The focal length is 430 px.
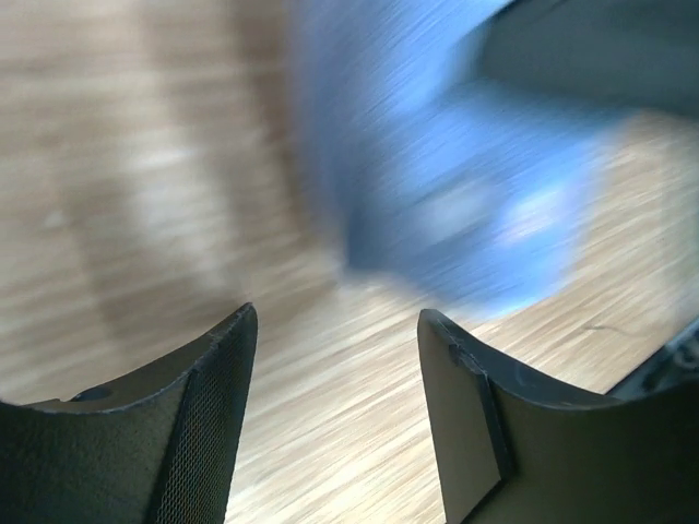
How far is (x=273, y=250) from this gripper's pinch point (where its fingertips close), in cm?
3.5

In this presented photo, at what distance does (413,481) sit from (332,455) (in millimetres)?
57

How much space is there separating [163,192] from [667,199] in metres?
0.354

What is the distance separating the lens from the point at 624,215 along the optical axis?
28.9 cm

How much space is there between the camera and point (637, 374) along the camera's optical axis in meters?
0.338

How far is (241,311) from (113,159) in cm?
5.9

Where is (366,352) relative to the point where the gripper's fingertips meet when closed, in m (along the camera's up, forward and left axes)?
(-0.020, 0.037, -0.010)

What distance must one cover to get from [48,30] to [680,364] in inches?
18.31

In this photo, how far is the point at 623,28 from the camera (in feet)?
0.297

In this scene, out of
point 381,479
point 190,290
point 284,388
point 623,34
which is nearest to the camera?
point 623,34

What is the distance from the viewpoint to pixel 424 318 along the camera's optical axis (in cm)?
13.8

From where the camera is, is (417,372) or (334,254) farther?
(417,372)

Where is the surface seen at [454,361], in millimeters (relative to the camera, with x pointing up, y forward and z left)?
(-23, 101, -25)

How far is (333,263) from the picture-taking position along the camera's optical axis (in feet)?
0.560

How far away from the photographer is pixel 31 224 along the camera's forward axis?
11.6 cm

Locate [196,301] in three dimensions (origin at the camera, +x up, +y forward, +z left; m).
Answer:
(-0.013, 0.144, 0.052)

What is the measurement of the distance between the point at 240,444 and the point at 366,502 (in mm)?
77

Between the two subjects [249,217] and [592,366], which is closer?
[249,217]

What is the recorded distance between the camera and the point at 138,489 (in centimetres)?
6.4

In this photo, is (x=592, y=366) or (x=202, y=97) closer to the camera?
(x=202, y=97)

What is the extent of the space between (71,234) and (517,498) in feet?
0.421

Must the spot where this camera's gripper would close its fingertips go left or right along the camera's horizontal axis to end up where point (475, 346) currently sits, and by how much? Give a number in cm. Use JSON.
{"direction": "right", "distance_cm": 3.4}

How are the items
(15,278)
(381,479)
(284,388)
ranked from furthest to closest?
(381,479) > (284,388) > (15,278)

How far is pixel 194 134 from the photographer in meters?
0.135

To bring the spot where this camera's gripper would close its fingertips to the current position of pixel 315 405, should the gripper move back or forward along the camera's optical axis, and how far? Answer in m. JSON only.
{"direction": "forward", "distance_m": 0.027}

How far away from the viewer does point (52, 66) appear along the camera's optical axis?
0.372 ft

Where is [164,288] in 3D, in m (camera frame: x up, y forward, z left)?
(-0.008, 0.138, 0.060)
